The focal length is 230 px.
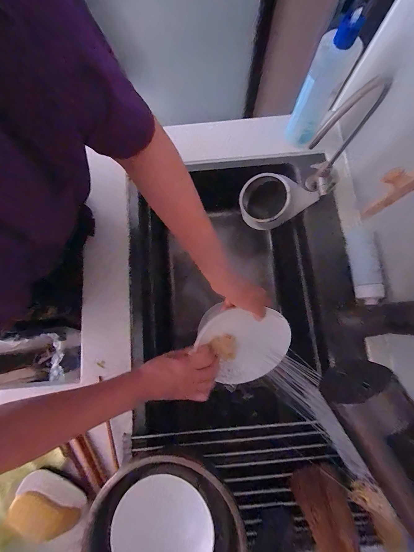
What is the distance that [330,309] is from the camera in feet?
1.524

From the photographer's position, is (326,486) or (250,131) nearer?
(326,486)

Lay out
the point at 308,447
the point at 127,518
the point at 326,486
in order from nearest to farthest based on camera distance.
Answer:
the point at 127,518 < the point at 326,486 < the point at 308,447

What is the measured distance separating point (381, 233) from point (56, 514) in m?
0.742

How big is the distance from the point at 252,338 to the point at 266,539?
30.1cm

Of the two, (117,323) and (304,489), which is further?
(117,323)

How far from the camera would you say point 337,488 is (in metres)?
0.357

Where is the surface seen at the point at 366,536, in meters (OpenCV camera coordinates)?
(0.250, 0.409, 0.357)

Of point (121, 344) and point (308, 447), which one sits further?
point (121, 344)

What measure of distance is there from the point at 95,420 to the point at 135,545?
176 millimetres

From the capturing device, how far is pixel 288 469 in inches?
15.45

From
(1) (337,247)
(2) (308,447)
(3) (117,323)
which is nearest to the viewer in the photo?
(2) (308,447)

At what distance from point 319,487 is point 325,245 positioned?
0.430 m

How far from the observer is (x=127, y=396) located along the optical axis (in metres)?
0.354

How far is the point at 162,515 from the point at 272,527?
0.177 metres

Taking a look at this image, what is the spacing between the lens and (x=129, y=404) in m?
0.355

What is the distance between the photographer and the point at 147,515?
33.1 centimetres

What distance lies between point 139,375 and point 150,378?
0.019m

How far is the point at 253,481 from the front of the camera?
38.5 cm

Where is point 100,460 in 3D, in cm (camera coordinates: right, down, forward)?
(-18.8, 32.5, 40.0)

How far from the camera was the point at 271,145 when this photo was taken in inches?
20.81

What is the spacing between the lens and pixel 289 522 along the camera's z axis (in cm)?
36.3

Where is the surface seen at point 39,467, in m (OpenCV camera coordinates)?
(-0.290, 0.331, 0.393)
